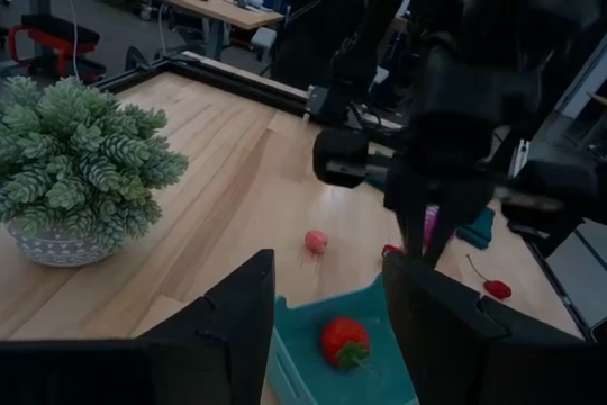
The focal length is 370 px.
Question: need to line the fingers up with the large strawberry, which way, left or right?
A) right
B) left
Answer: A

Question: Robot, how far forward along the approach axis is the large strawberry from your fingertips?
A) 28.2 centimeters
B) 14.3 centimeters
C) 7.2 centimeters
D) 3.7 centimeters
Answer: B

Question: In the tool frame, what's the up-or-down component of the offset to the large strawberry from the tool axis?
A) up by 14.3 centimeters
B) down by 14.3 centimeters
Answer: B

